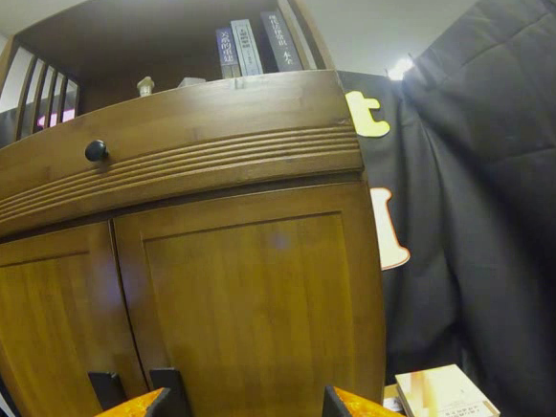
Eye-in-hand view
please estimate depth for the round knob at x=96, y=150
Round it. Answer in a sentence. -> Seen from the camera, the round knob at x=96, y=150 lies at a depth of 29 cm.
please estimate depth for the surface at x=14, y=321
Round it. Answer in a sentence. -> Seen from the camera, the surface at x=14, y=321 lies at a depth of 27 cm.
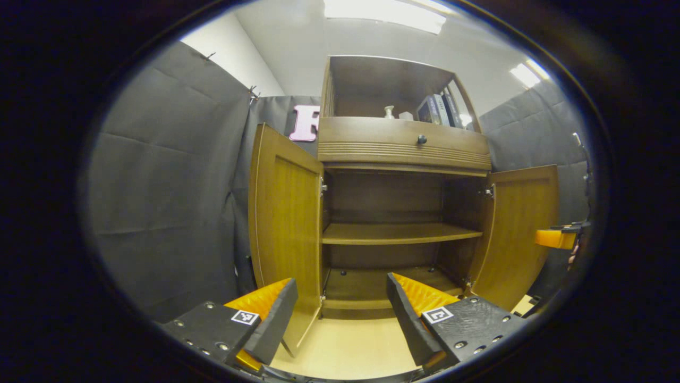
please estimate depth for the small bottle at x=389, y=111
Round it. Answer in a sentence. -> Seen from the camera, the small bottle at x=389, y=111 lies at a depth of 68 cm.
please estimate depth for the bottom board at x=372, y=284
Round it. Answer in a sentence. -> Seen from the camera, the bottom board at x=372, y=284 lies at a depth of 65 cm.
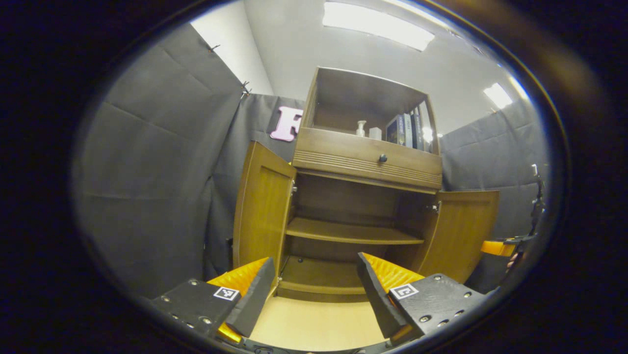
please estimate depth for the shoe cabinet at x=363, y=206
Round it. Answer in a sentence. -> Seen from the camera, the shoe cabinet at x=363, y=206 lies at a depth of 86 cm.
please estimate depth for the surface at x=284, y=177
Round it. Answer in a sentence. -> Seen from the camera, the surface at x=284, y=177 lies at a depth of 42 cm.
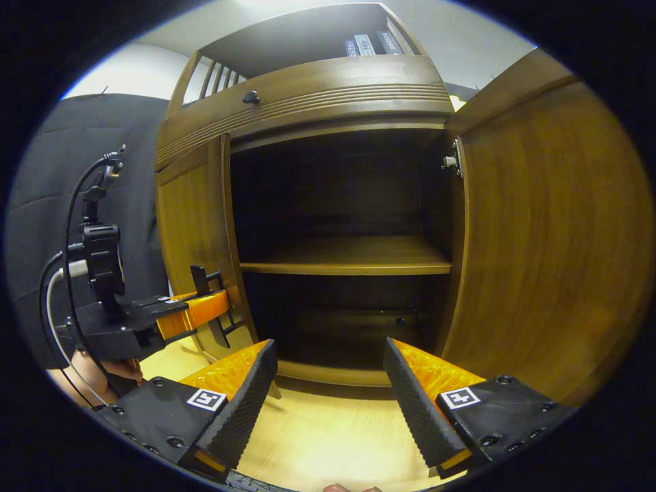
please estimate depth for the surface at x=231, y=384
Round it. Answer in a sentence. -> Seen from the camera, the surface at x=231, y=384 lies at a depth of 8 cm.
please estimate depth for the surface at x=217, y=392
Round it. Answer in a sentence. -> Seen from the camera, the surface at x=217, y=392 lies at a depth of 7 cm.
